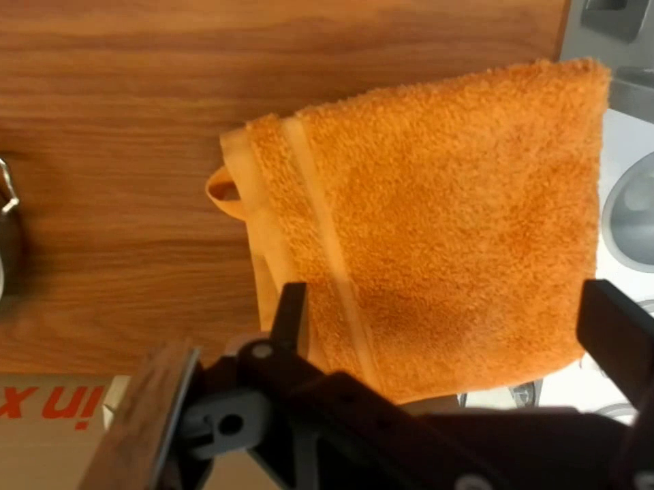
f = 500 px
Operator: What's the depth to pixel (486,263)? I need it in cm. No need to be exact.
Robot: The depth is 26 centimetres.
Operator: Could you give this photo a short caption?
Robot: Folded orange towel beneath a black gripper
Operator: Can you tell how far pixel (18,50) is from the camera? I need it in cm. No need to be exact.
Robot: The camera is 25 centimetres from pixel (18,50).
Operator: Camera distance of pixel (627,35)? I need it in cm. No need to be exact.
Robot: About 46 centimetres from the camera.
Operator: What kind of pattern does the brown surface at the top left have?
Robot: Wood grain
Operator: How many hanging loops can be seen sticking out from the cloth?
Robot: There is one hanging loop.
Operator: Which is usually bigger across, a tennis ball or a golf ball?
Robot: A tennis ball is bigger across than a golf ball.
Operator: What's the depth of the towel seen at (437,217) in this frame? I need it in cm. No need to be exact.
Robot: 25 centimetres, roughly.
